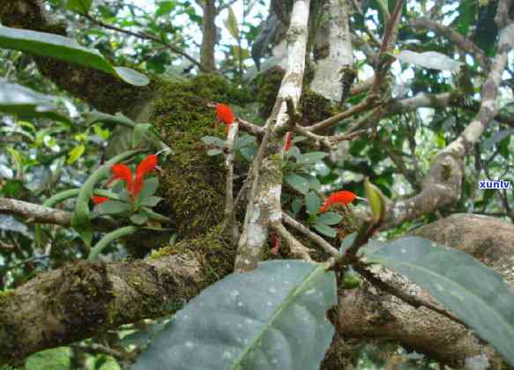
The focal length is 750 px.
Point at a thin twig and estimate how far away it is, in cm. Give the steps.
Position in the image: (230, 179)
Opposite edges: (231, 124), (234, 242)
Span in pixels = √((234 - 231)² + (242 - 124)²) = 118 px
Physical span ≈ 11.7 cm
Depth = focal length × physical span / span in pixels = 750 × 11.7 / 118 = 74.4 cm
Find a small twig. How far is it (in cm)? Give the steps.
Position in the image: (147, 37)
Opposite edges: (81, 14), (206, 70)
Span in pixels = √((206 - 81)² + (70 - 14)²) = 137 px
Physical span ≈ 21.7 cm
Depth = focal length × physical span / span in pixels = 750 × 21.7 / 137 = 118.8 cm
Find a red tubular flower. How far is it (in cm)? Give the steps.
Position in the image: (139, 174)
Opposite edges: (109, 182), (156, 160)
Span in pixels = √((156 - 109)² + (182 - 160)²) = 52 px
Physical span ≈ 5.8 cm
Depth = focal length × physical span / span in pixels = 750 × 5.8 / 52 = 83.7 cm
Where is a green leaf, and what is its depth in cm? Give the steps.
Position in the image: (87, 194)
Opposite edges: (76, 231), (125, 151)
Span in pixels = √((125 - 76)² + (231 - 151)²) = 94 px
Physical span ≈ 10.5 cm
Depth = focal length × physical span / span in pixels = 750 × 10.5 / 94 = 83.8 cm
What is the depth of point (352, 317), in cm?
78.1
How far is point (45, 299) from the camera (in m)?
0.600
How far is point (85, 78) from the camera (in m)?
1.049
